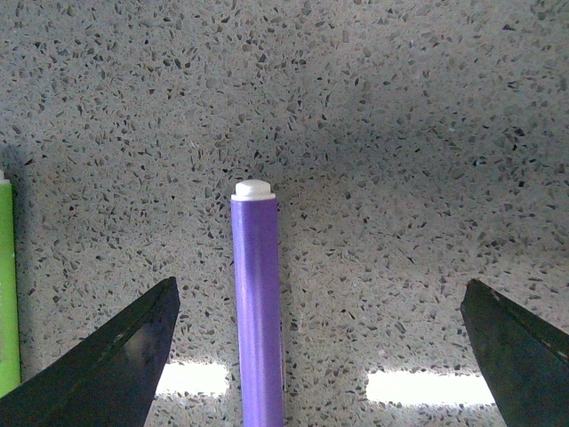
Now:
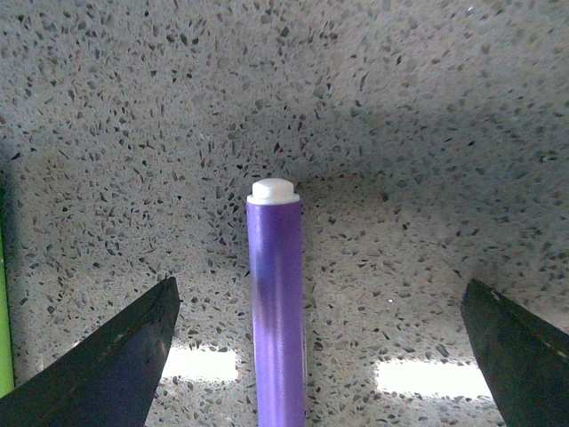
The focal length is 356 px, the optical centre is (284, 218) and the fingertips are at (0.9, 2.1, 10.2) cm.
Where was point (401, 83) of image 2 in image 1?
[359, 100]
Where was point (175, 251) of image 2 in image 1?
[169, 244]
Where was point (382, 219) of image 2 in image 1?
[346, 214]
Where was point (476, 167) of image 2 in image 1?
[422, 170]
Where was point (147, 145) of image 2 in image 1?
[145, 152]
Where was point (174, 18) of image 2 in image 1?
[170, 46]
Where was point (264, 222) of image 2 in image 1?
[245, 216]
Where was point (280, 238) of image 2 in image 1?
[259, 231]
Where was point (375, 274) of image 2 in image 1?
[341, 261]
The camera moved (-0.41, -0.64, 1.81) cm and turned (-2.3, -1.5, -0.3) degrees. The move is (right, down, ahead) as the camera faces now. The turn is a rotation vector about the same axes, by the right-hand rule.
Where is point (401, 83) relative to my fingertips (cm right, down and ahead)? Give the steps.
In image 1: (359, 100)
Lens distortion: small
Without the rotation = (359, 100) rotated by (2.3, 1.5, 0.3) degrees = (371, 84)
Shift in x = 371 - 401 = -30 px
Pixels from centre = 371 - 284 = 87 px
Depth = (focal length * move right - pixels from centre * move ahead) / shift = (356 * (-0.41) - 87 * 1.81) / (-30) = (-145.96 - 157.47) / (-30) = -303.43 / (-30) = 10.1 cm
Right of the camera = (x - centre x) * depth / focal length = (401 - 284) * 10.1 / 356 = 3.3 cm
Down from the camera = (y - centre y) * depth / focal length = (83 - 218) * 10.1 / 356 = -3.8 cm
From the fingertips = (right, down, depth) - fingertips = (3.3, -3.8, 10.1) - (0.9, 2.1, 10.2) = (2.4, -5.9, -0.1) cm
Between the fingers? no
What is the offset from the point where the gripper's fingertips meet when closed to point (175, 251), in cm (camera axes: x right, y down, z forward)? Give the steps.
In image 1: (169, 244)
Lens distortion: small
Without the rotation = (169, 244) rotated by (2.3, 1.5, 0.3) degrees = (179, 229)
Shift in y = 229 - 251 = -22 px
Pixels from centre = 229 - 218 = 11 px
Depth = (focal length * move down - pixels from centre * move ahead) / shift = (356 * (-0.64) - 11 * 1.81) / (-22) = (-227.84 - 19.91) / (-22) = -247.75 / (-22) = 11.3 cm
Right of the camera = (x - centre x) * depth / focal length = (175 - 284) * 11.3 / 356 = -3.5 cm
Down from the camera = (y - centre y) * depth / focal length = (251 - 218) * 11.3 / 356 = 1.0 cm
From the fingertips = (right, down, depth) - fingertips = (-3.5, 1.0, 11.3) - (0.9, 2.1, 10.2) = (-4.4, -1.1, 1.1) cm
Between the fingers? no
